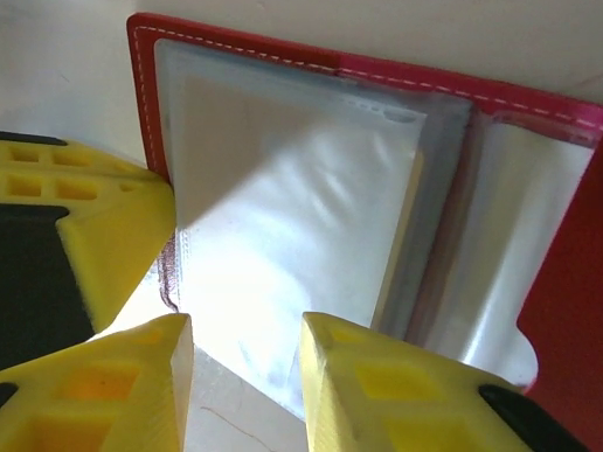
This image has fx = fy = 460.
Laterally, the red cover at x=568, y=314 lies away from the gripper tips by 0.055m to the right.
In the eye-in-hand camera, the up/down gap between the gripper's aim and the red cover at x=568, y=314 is 0.016m up.
